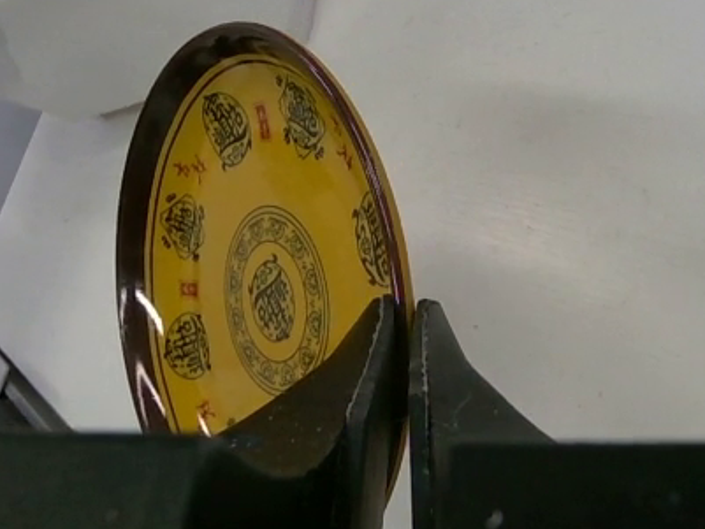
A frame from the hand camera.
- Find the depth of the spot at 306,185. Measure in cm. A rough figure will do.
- 19 cm
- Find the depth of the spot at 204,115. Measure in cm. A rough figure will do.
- 22 cm
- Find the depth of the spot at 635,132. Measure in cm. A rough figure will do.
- 30 cm
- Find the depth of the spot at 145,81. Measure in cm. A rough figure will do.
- 53 cm
